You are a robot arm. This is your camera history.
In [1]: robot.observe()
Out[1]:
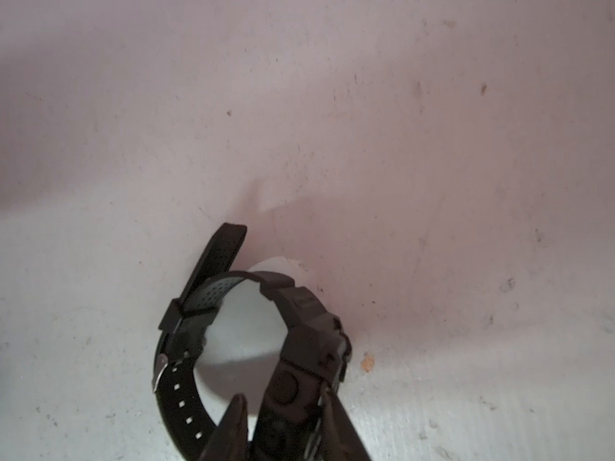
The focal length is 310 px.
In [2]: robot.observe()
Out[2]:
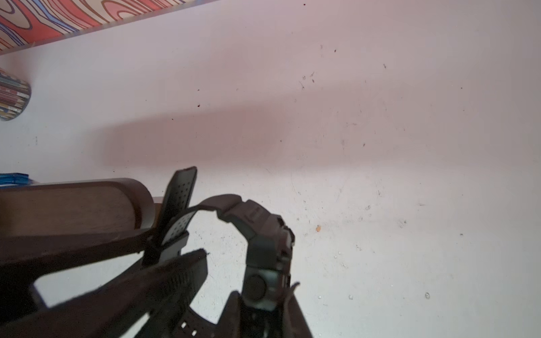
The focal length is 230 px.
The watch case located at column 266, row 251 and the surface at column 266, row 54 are three hundred thirty-nine millimetres apart.
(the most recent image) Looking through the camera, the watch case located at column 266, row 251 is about ninety-six millimetres away.
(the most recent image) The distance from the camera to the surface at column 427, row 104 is three hundred three millimetres.
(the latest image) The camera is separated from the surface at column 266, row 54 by three hundred sixty-seven millimetres.
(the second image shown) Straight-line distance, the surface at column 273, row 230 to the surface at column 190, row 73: three hundred fifty-nine millimetres.
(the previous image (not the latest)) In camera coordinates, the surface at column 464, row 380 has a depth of one hundred thirty-three millimetres.
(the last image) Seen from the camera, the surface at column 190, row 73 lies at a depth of three hundred eighty-three millimetres.
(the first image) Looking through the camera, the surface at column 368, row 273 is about one hundred thirty-seven millimetres away.
